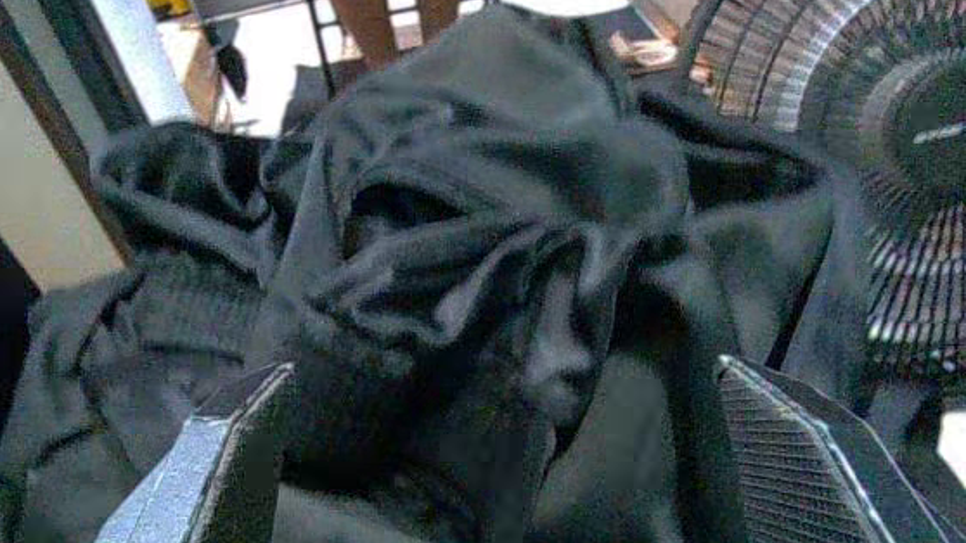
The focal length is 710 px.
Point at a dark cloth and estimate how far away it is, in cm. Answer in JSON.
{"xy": [506, 253], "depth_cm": 20.4}
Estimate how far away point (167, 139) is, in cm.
30.0
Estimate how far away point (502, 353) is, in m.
0.196
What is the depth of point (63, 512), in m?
0.224
